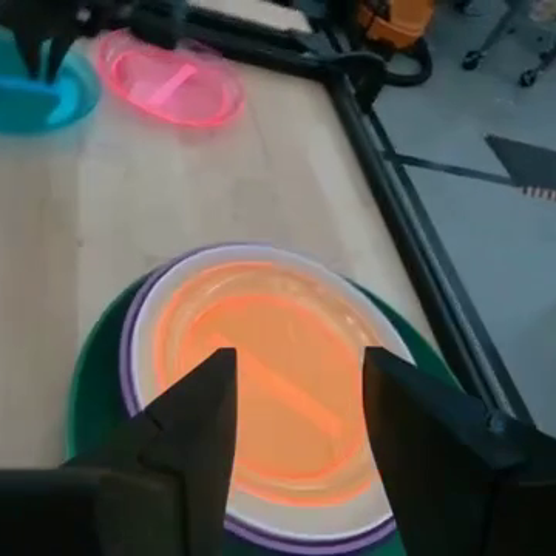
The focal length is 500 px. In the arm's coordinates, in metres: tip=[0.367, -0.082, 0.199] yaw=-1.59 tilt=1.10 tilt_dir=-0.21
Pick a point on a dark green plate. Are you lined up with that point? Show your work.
Dark green plate: at (98, 411)
Where the gripper would land if lowered vertically: below the image
Offset right in the image: about -0.035 m
Offset up in the image: about 0.052 m
Image right, in the arm's axes = (cos(yaw), sin(yaw)) = (cos(-1.59), sin(-1.59)) = (-0.019, -1.000)
Image up, in the arm's axes = (-sin(yaw), cos(yaw)) = (1.000, -0.019)
Move = offset right * image right + offset up * image up = -0.035 * (-0.019, -1.000) + 0.052 * (1.000, -0.019) = (0.053, 0.034) m
Target = tip + move = (0.367, -0.082) + (0.053, 0.034) = (0.420, -0.048) m
Length of the move = sqrt(0.053^2 + 0.034^2) = 0.063 m
Lined up (within 0.02 m)? 0.063 >= 0.02, so no
